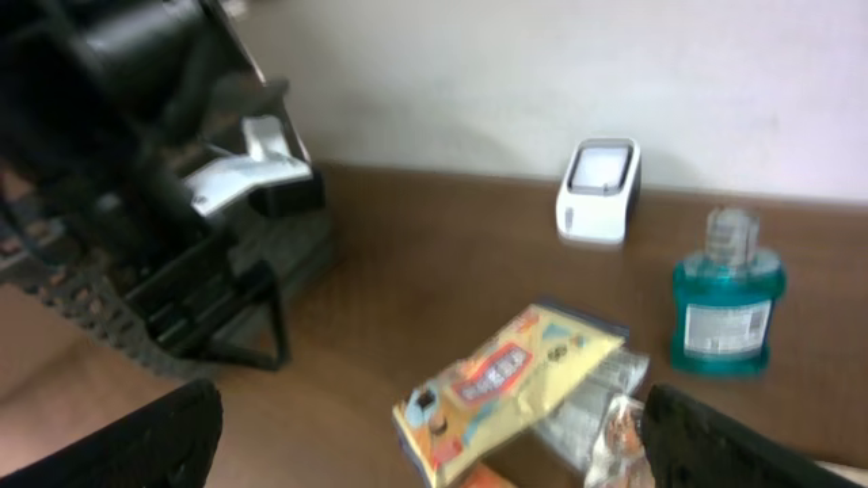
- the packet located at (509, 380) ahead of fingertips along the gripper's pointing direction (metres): 0.258
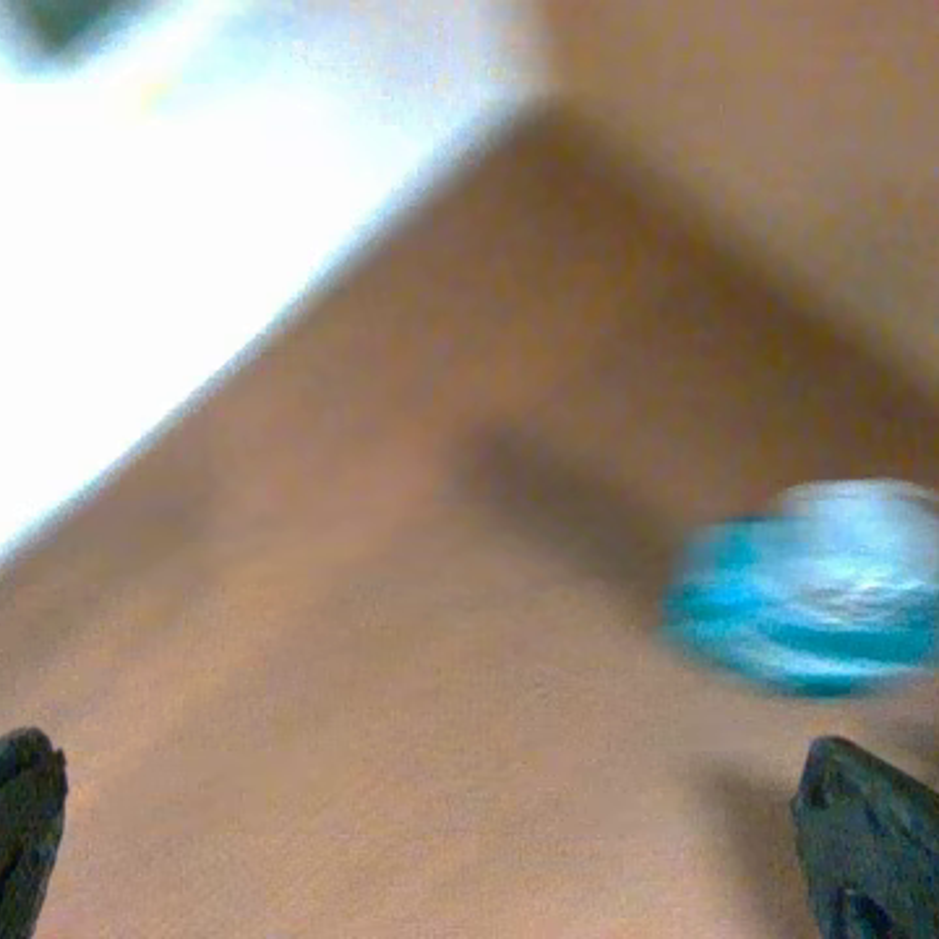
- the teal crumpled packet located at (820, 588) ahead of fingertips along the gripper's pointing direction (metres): 0.206
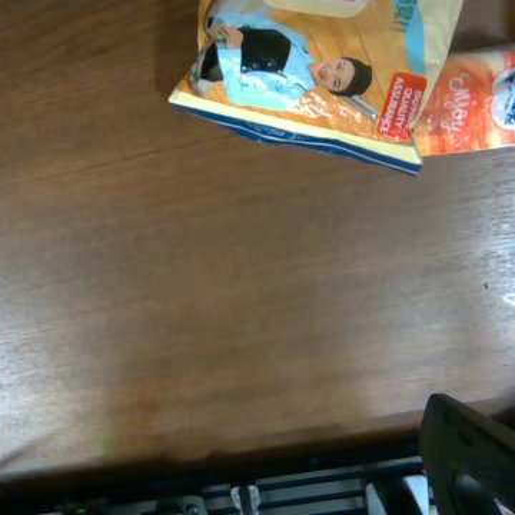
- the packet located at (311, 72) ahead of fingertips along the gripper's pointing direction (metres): 0.163
